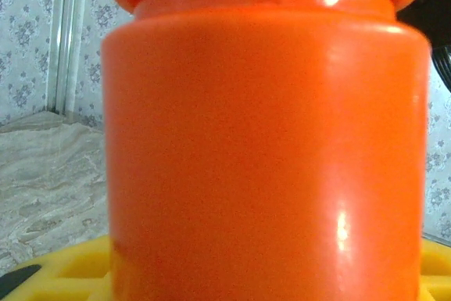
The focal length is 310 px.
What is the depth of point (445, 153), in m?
0.587
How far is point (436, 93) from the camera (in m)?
0.546
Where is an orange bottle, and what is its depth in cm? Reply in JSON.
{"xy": [266, 77], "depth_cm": 4.3}
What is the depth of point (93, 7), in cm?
64.5
